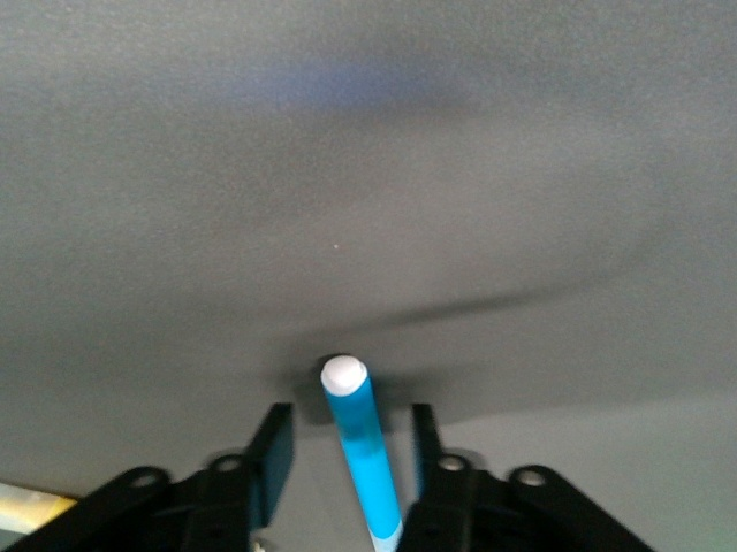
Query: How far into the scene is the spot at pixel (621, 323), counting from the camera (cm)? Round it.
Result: 14 cm.
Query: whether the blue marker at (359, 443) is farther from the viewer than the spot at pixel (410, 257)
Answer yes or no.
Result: Yes.
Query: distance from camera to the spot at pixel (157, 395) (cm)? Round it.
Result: 16 cm.
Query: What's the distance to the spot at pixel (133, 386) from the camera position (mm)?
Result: 154 mm.
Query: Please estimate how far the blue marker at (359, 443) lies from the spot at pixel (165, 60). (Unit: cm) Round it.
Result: 13 cm.
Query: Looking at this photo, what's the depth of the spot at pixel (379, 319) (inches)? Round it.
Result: 5 in.
